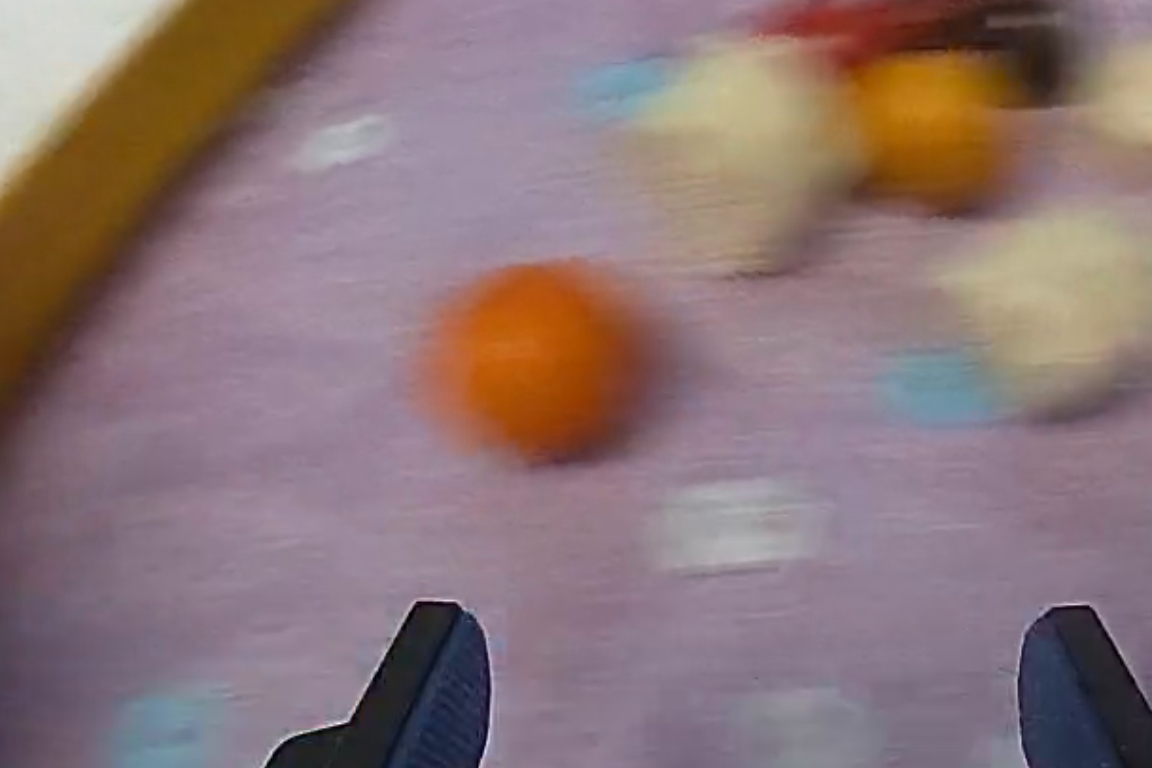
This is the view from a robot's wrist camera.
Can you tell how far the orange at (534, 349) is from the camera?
~181 millimeters
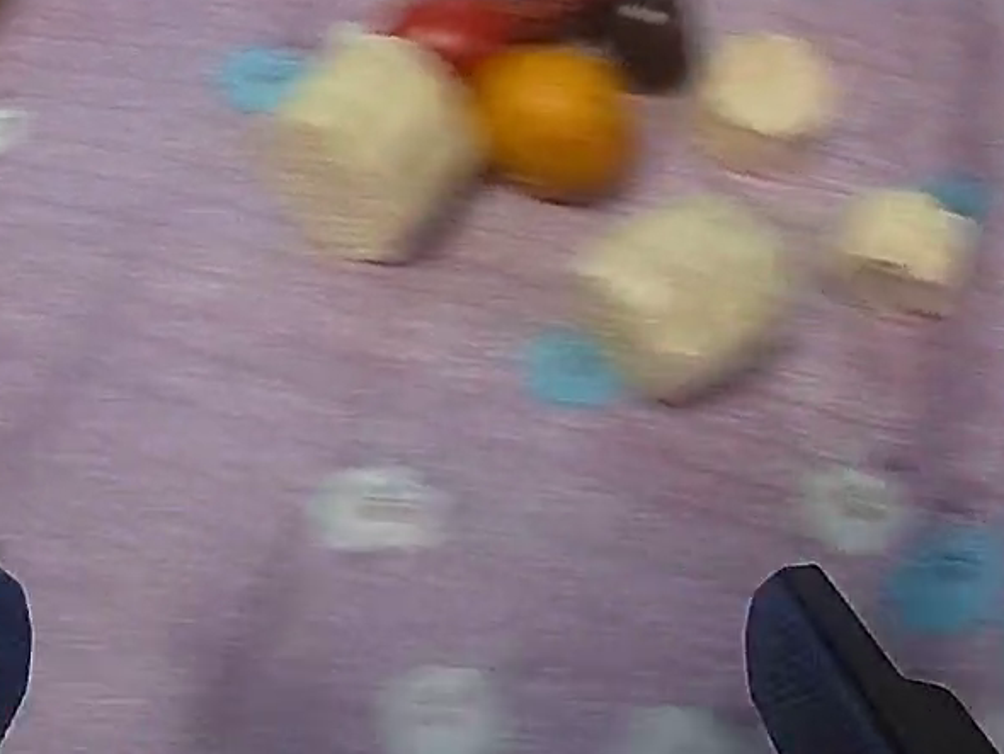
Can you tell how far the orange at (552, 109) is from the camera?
~194 millimeters
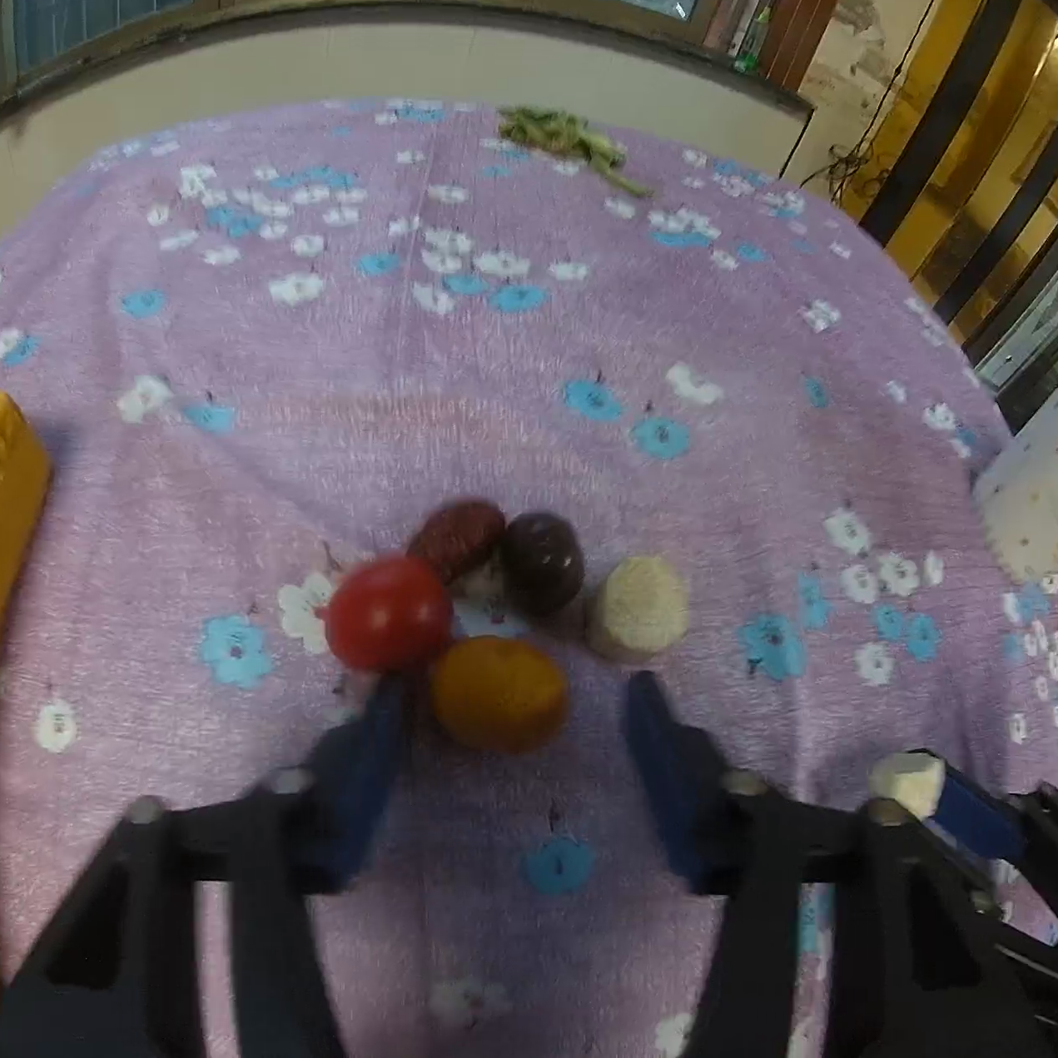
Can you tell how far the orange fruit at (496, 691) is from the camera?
~107 millimeters
